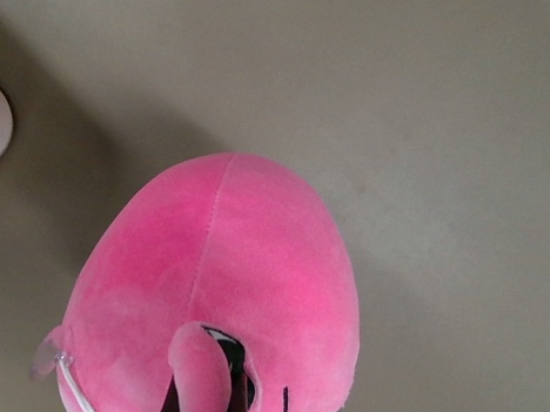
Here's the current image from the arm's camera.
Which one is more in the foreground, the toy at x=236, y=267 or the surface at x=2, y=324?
The toy at x=236, y=267
